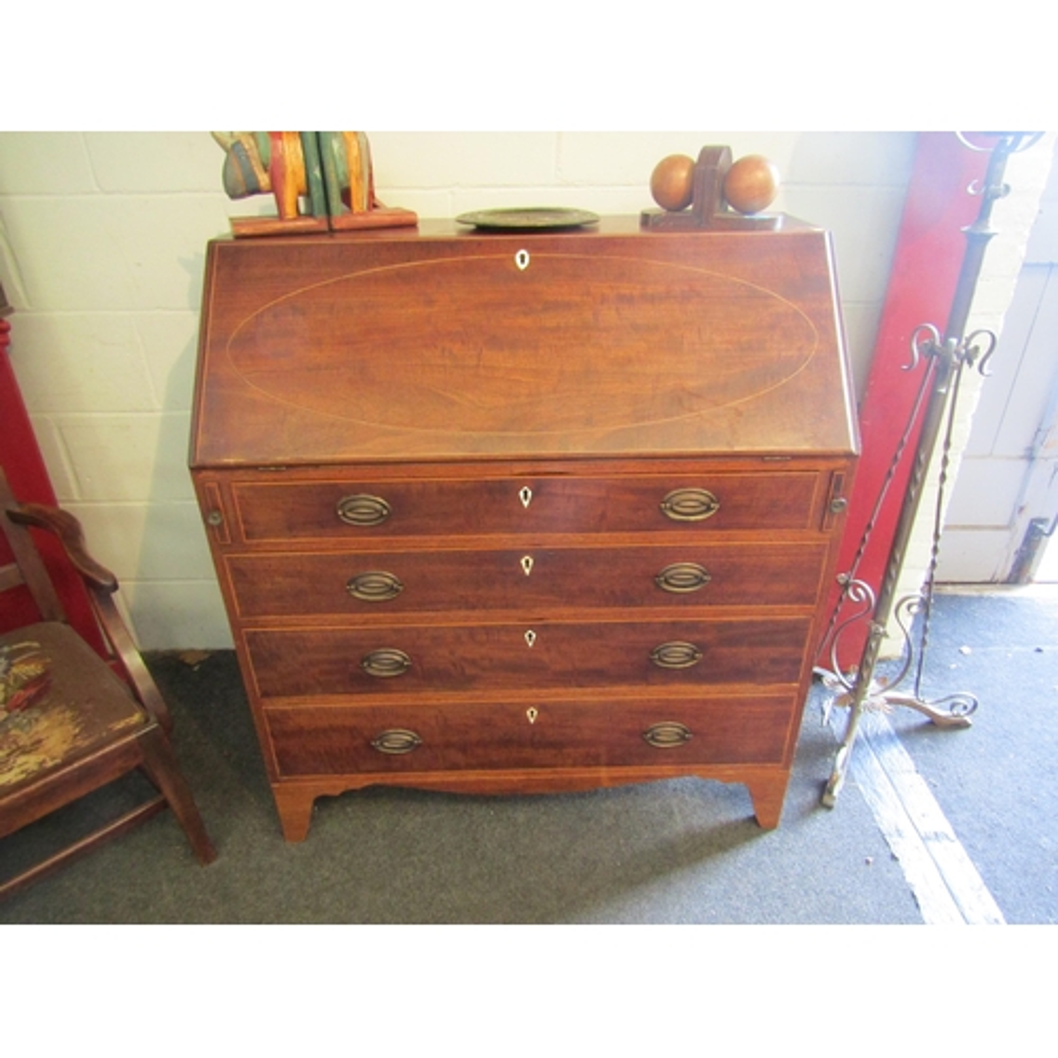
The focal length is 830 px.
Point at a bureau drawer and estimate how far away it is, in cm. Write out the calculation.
Location: (527, 578)
Endpoints: (231, 582), (819, 574)
Apparent size = √((819 - 231)² + (582 - 574)²) = 588 px
Actual size ≈ 94.3 cm
Distance from the camera = focal length · actual size / apparent size = 830 · 94.3 / 588 = 133.1 cm
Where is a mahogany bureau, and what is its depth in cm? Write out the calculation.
Location: (521, 504)
Endpoints: (204, 511), (845, 491)
Apparent size = √((845 - 204)² + (511 - 491)²) = 641 px
Actual size ≈ 98.5 cm
Distance from the camera = focal length · actual size / apparent size = 830 · 98.5 / 641 = 127.5 cm
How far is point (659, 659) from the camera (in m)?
1.413
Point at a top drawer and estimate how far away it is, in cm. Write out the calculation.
Location: (525, 504)
Endpoints: (238, 513), (817, 496)
Apparent size = √((817 - 238)² + (513 - 496)²) = 579 px
Actual size ≈ 88.1 cm
Distance from the camera = focal length · actual size / apparent size = 830 · 88.1 / 579 = 126.3 cm
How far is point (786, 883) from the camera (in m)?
1.533
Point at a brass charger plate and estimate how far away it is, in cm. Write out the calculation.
Location: (530, 219)
Endpoints: (455, 219), (597, 219)
Apparent size = 597 - 455 = 142 px
Actual size ≈ 22.9 cm
Distance from the camera = focal length · actual size / apparent size = 830 · 22.9 / 142 = 133.9 cm
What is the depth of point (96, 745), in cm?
135.9
